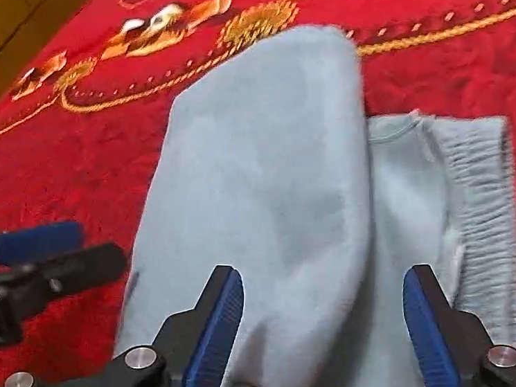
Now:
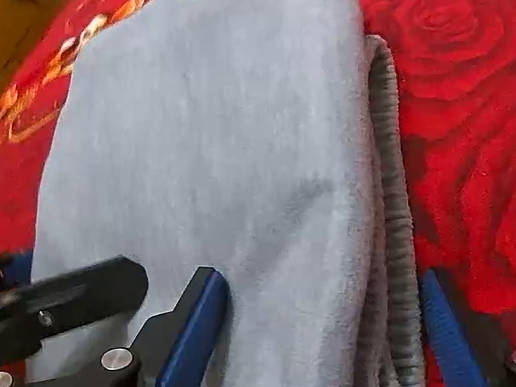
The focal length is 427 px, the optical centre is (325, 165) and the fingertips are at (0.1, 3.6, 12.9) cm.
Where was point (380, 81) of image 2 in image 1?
[502, 154]
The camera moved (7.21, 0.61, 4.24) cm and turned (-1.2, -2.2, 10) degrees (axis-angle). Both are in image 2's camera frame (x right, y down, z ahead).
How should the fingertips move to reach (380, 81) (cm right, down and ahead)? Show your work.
Match in image 1: (502, 154)
Lens distortion: too large to triangulate
Estimated depth ≈ 14.6 cm
Right of the camera = (x - centre x) * depth / focal length = (380 - 325) * 14.6 / 427 = 1.9 cm
Down from the camera = (y - centre y) * depth / focal length = (81 - 165) * 14.6 / 427 = -2.9 cm
From the fingertips = (right, down, depth) - fingertips = (1.9, -2.9, 14.6) - (0.1, 3.6, 12.9) = (1.8, -6.5, 1.7) cm
Between the fingers? no
